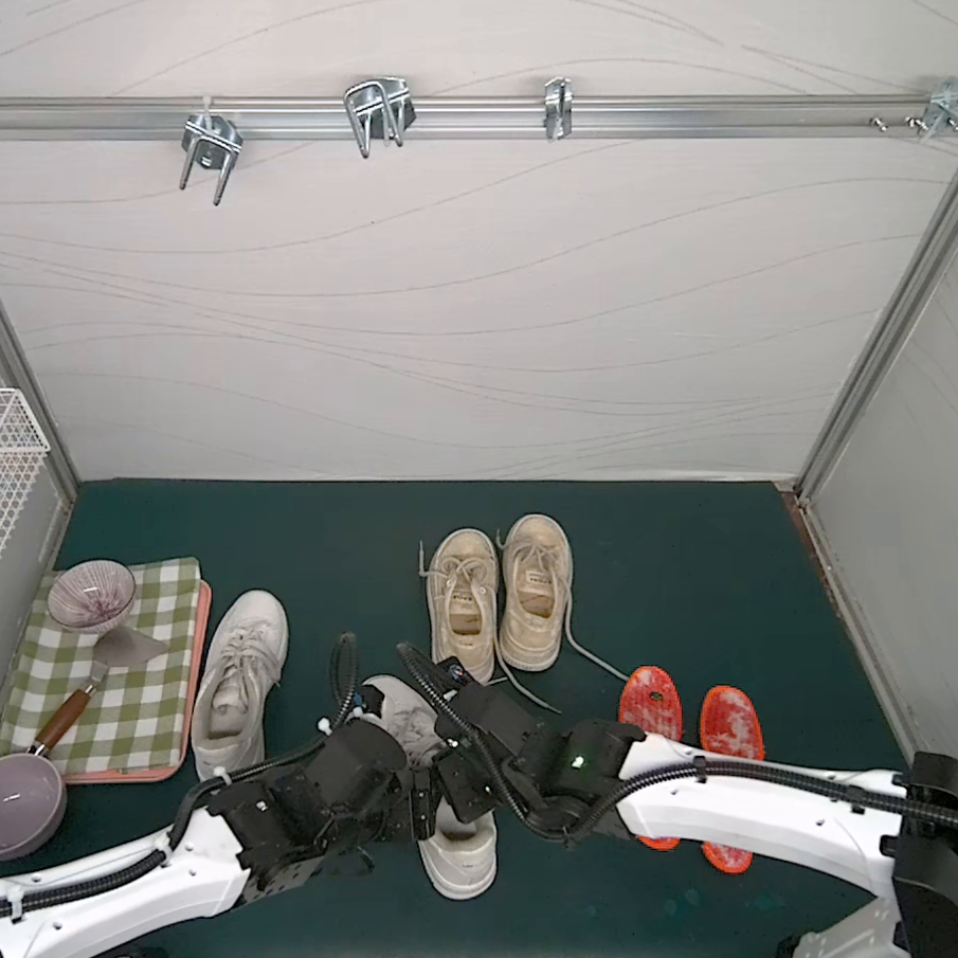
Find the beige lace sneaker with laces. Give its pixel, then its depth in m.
(538, 567), 1.052 m
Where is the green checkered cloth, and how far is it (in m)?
(139, 720), 0.966 m
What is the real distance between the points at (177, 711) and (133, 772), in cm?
8.7
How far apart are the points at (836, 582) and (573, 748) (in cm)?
76.9
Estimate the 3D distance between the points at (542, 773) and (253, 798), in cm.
23.0
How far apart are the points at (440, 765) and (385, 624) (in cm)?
35.7
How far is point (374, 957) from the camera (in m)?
0.805
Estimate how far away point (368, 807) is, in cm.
65.3
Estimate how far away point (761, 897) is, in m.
0.841
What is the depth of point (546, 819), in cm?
59.2
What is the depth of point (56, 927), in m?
0.461
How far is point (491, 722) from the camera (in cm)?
61.8
